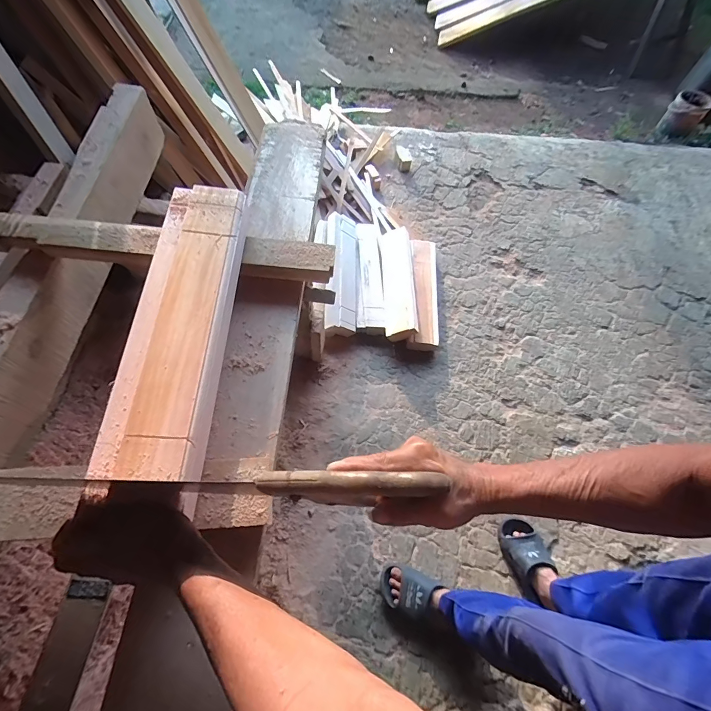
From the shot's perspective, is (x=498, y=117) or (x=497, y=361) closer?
(x=497, y=361)

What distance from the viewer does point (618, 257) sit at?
5.526ft

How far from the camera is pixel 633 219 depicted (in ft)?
5.875

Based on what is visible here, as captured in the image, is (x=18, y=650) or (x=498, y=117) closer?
(x=18, y=650)

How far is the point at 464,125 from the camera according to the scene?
2.130m

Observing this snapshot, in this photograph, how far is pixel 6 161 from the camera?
2.810 feet

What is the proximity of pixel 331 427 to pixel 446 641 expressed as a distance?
0.653 meters

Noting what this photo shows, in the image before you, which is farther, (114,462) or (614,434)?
(614,434)

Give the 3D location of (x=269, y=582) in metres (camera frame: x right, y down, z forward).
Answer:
(-0.228, 0.604, 1.009)

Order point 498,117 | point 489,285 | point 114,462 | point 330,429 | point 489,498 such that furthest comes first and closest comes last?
point 498,117 > point 489,285 > point 330,429 > point 114,462 > point 489,498

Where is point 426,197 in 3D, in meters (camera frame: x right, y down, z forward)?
(0.330, -0.738, 1.767)

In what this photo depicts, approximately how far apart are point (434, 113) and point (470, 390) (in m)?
1.775

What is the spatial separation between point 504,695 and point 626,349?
121.4 centimetres

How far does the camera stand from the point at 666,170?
1999 millimetres

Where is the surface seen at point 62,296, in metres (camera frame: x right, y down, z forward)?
(-0.494, -0.099, 0.638)

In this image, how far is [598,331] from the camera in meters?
1.479

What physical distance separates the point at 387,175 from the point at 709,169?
1.763 metres

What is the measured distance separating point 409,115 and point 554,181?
2.919ft

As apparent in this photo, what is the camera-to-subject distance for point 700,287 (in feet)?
5.300

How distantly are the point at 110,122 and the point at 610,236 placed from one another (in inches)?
76.22

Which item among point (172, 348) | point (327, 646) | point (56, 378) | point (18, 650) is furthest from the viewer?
point (18, 650)

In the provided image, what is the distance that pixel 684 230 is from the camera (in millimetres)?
1776

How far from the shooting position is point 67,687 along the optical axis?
0.479 m
